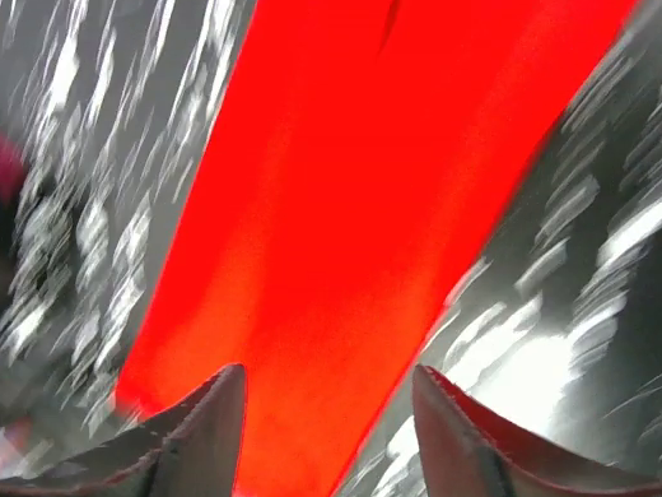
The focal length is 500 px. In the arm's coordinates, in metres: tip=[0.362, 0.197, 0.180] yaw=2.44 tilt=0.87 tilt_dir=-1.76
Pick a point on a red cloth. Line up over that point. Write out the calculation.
Red cloth: at (381, 126)
Spot straight below the gripper: (476, 304)
Gap right in the image ~ -0.062 m
Gap up in the image ~ 0.109 m
Image right, in the arm's axes = (cos(yaw), sin(yaw)) = (cos(2.44), sin(2.44)) = (-0.764, 0.645)
Image up, in the arm's axes = (-sin(yaw), cos(yaw)) = (-0.645, -0.764)
Move = gap right * image right + gap up * image up = -0.062 * (-0.764, 0.645) + 0.109 * (-0.645, -0.764) = (-0.023, -0.123) m
New position = tip + move = (0.362, 0.197) + (-0.023, -0.123) = (0.339, 0.074) m
Distance to move = sqrt((-0.023)**2 + (-0.123)**2) = 0.125 m
Lined up already (within 0.02 m)? 0.125 >= 0.02, so no
